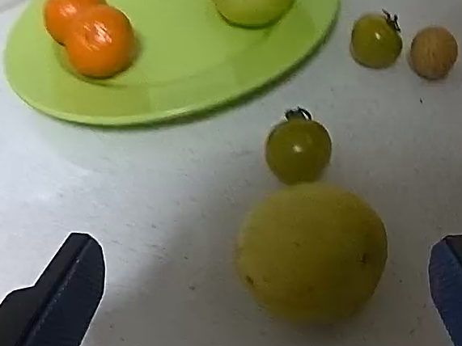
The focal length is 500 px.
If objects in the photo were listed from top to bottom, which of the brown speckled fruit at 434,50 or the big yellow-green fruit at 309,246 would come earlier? the brown speckled fruit
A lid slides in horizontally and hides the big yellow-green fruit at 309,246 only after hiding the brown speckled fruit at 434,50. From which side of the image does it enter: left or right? right
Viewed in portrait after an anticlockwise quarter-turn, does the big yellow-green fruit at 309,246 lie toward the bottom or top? top
